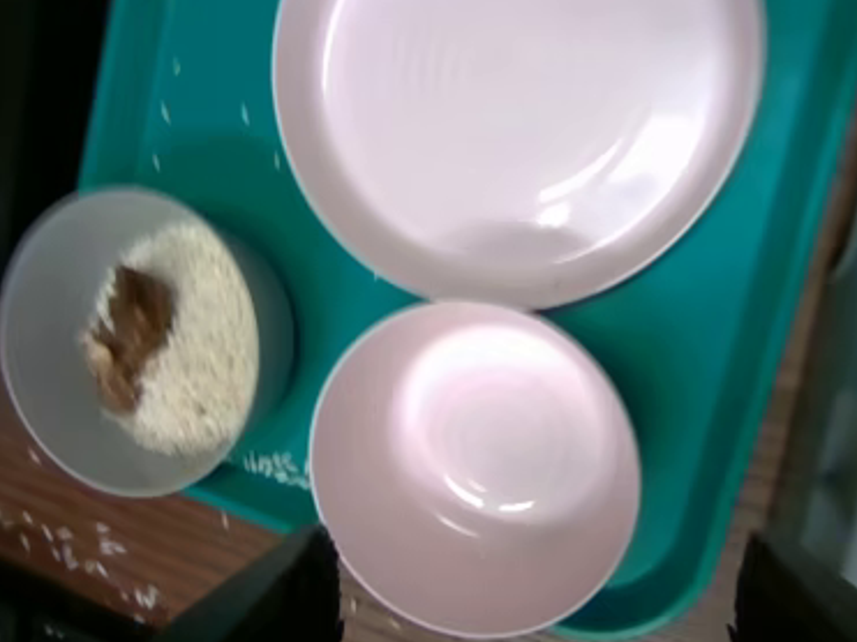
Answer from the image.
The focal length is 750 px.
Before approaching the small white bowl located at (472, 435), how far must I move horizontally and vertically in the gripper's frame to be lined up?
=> 2.6 centimetres to the left, 10.9 centimetres down
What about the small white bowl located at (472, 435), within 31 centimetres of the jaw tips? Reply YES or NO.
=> YES
